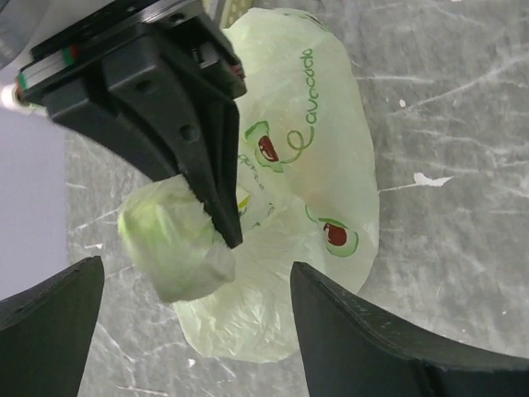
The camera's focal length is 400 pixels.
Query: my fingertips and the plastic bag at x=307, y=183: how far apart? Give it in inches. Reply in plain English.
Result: The gap from the gripper tips to the plastic bag at x=307, y=183 is around 8.0 in.
